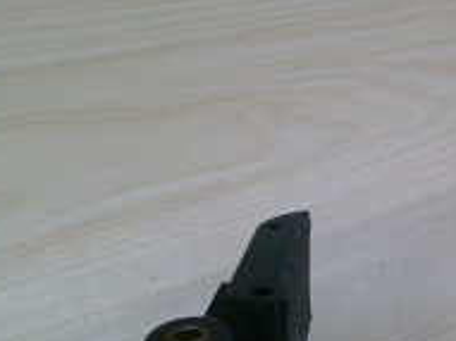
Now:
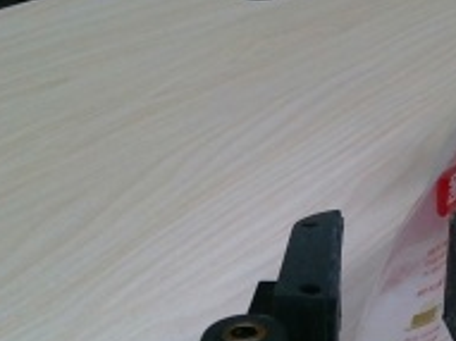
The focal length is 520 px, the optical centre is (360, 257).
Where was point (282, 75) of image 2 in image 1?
out of view
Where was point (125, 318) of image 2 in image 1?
[442, 16]
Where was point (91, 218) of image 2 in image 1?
out of view
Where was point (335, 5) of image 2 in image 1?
out of view
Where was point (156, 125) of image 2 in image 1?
out of view
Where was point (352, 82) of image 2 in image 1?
out of view
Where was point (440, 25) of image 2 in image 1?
out of view
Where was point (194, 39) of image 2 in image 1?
out of view
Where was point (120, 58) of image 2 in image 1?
out of view
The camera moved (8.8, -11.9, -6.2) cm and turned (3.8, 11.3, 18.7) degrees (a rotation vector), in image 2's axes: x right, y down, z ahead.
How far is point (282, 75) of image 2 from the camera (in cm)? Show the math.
In image 1: out of view, so can't triangulate
Estimated depth ≈ 42.4 cm
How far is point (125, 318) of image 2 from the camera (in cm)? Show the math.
In image 1: (442, 16)
Lens distortion: small
Without the rotation = (442, 16) rotated by (-3.8, -11.3, -18.7) degrees = (266, 59)
Shift in y = 59 - 318 = -259 px
Pixels from centre = 59 - 257 = -198 px
Depth = (focal length · move down - pixels from centre · move ahead) / shift = (520 · (-11.9) - (-198) · (-6.2)) / (-259) = (-6188 - 1227.6) / (-259) = -7415.6 / (-259) = 28.6 cm
